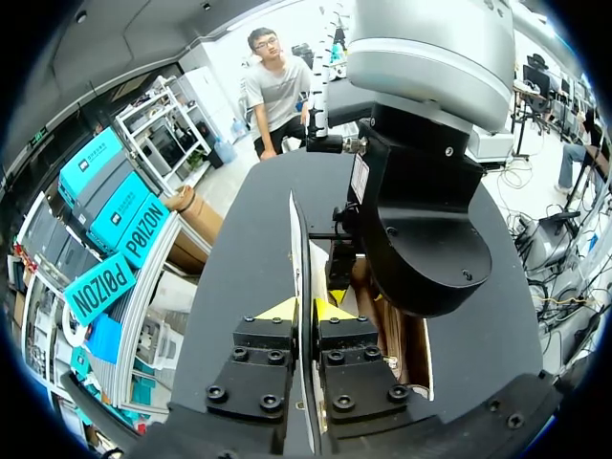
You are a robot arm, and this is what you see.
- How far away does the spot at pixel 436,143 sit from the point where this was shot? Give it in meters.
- Roughly 0.085 m from the viewpoint.
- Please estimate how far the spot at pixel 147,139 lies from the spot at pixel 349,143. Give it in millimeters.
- Roughly 3193 mm.
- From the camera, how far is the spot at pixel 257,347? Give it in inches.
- Around 2.8 in.
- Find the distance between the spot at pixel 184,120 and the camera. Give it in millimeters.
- It's 2826 mm away.
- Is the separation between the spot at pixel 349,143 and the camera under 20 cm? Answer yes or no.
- yes
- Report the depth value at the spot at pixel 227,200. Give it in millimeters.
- Around 2437 mm.
